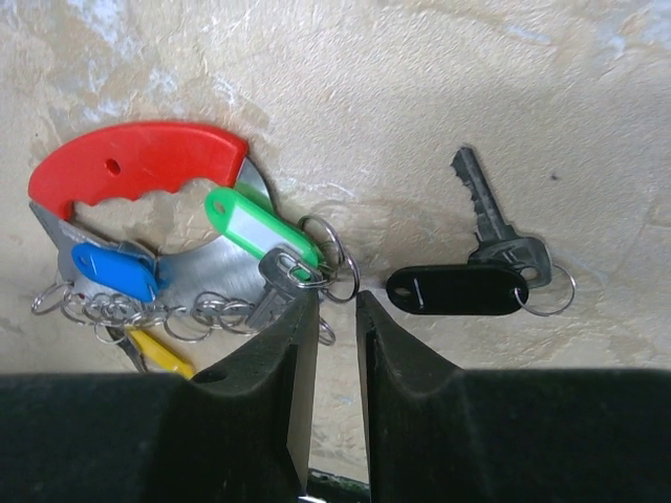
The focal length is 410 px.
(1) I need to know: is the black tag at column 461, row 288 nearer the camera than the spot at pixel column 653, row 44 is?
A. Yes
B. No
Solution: B
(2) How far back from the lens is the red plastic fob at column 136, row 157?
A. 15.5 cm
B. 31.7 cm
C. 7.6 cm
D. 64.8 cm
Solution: A
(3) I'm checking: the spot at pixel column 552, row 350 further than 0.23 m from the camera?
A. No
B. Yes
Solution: A
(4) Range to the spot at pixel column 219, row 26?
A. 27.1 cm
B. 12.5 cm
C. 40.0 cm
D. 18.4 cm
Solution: B
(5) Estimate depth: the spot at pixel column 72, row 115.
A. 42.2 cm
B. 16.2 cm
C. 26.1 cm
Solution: B
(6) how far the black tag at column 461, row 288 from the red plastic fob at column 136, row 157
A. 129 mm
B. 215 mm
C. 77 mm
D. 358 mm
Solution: A
